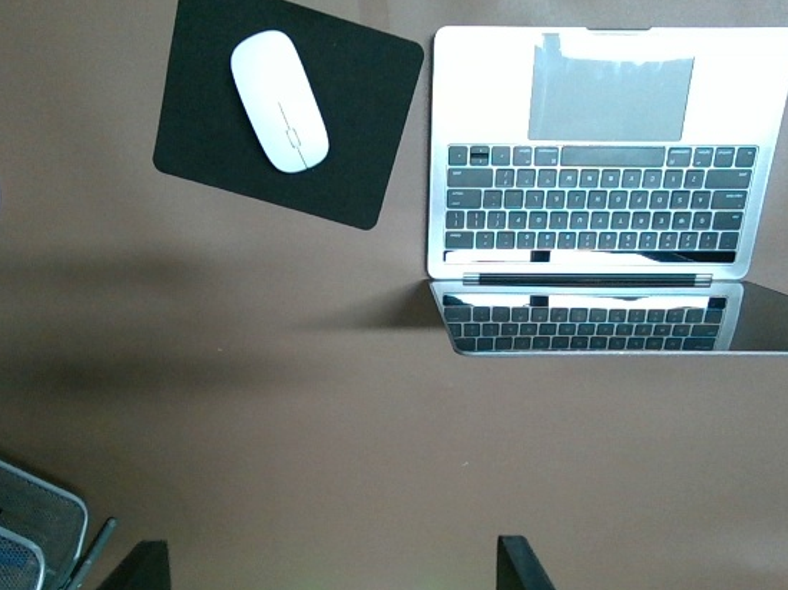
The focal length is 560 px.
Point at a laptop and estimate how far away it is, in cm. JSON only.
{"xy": [601, 156], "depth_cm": 48.4}
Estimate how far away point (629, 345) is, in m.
0.34
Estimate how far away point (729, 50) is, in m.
0.46
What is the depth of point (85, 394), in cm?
56.4
